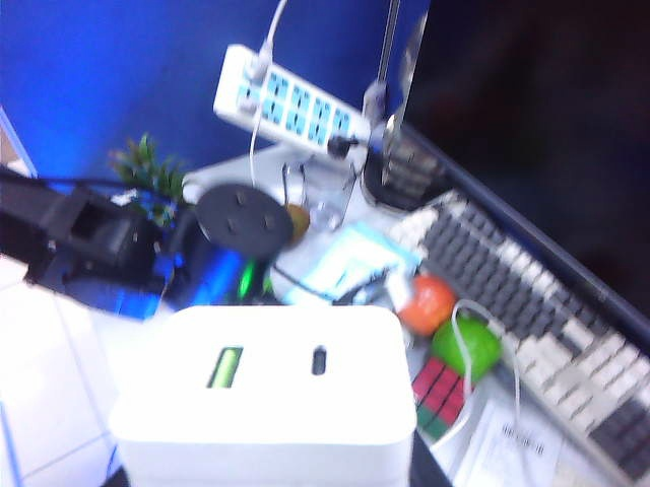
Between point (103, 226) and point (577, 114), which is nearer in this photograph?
point (103, 226)

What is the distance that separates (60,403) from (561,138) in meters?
1.435

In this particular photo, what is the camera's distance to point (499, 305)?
0.610 metres

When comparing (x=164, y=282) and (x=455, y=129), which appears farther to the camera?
(x=455, y=129)

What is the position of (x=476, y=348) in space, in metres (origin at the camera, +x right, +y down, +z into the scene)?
(0.168, 0.123, 0.533)

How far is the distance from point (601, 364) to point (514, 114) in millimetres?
329

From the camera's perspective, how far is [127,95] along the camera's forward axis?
0.632m

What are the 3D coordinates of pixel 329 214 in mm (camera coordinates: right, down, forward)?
(-2, -40, 684)

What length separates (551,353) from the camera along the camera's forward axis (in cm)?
57.2

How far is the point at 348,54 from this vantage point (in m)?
0.797

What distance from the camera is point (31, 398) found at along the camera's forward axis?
132.0 cm

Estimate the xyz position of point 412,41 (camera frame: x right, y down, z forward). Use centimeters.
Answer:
(11.3, -27.6, 63.8)

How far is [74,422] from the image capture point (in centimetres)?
128.5

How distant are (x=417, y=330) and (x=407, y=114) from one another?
0.911 feet

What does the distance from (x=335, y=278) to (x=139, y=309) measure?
1.113 feet

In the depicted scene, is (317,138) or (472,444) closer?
(472,444)

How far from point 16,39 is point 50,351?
117.3 centimetres

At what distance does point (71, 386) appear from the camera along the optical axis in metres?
1.350

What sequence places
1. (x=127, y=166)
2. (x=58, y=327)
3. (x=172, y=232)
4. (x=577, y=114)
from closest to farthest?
(x=172, y=232) < (x=577, y=114) < (x=127, y=166) < (x=58, y=327)

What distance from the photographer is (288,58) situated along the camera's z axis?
0.737 metres

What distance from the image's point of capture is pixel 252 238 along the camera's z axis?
0.276 metres

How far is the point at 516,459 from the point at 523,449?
0.015m

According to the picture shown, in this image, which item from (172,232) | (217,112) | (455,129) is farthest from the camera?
(217,112)
